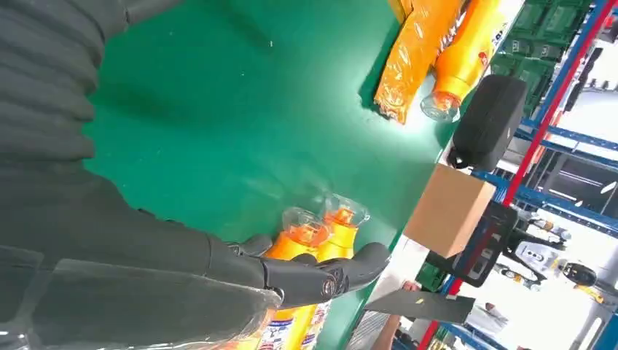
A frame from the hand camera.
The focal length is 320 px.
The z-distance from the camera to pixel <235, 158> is 10.9 inches.
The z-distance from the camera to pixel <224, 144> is 10.2 inches.
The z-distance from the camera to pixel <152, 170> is 8.7 inches.
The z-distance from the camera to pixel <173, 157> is 9.0 inches.
